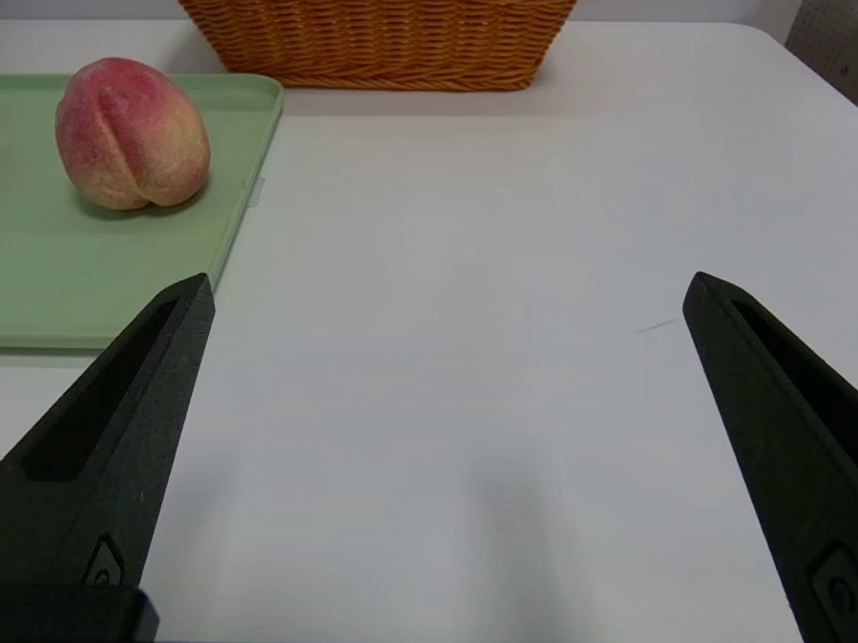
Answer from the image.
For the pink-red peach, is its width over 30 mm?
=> yes
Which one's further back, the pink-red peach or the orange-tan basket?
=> the orange-tan basket
